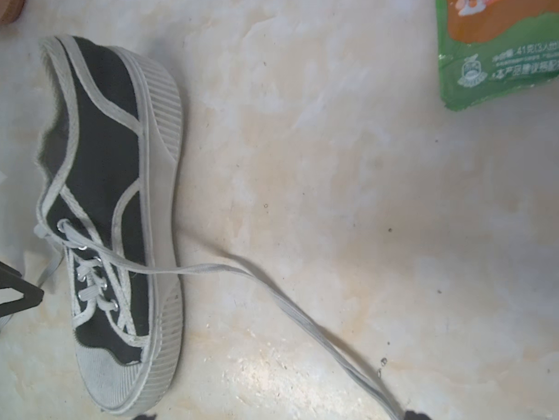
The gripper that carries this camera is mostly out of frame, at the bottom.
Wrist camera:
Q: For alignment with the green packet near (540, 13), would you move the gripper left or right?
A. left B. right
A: B. right
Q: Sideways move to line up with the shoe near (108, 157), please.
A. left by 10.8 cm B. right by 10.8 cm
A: A. left by 10.8 cm
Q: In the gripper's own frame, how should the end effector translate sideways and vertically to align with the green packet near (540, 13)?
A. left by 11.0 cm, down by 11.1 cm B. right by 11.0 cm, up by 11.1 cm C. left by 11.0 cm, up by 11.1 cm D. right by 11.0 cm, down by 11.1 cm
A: B. right by 11.0 cm, up by 11.1 cm
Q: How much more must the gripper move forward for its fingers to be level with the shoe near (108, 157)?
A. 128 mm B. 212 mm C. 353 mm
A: A. 128 mm
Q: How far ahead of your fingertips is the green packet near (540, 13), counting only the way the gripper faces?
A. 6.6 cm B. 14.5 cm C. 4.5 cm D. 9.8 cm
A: D. 9.8 cm
